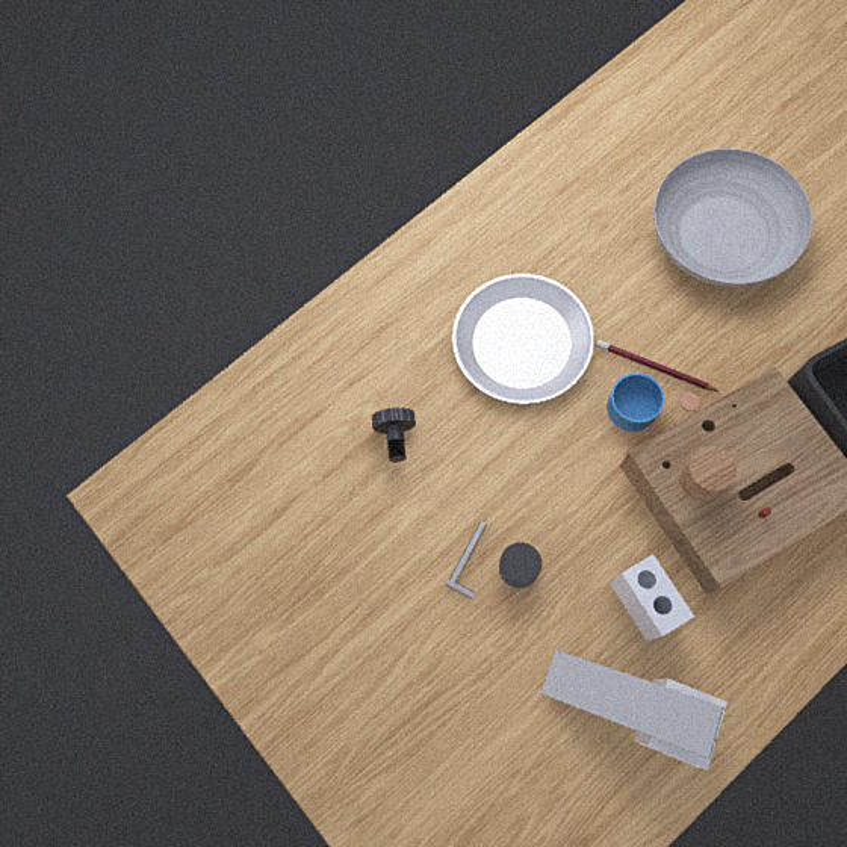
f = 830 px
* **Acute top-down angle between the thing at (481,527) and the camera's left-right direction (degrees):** 61 degrees
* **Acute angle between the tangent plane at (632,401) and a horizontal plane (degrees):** 0 degrees
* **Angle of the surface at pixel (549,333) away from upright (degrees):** 90 degrees
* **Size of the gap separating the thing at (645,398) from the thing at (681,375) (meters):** 0.023m
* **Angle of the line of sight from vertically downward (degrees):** 18 degrees
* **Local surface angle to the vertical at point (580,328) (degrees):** 55 degrees
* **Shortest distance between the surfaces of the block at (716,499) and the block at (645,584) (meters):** 0.043m
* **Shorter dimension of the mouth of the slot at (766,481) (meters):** 0.012m
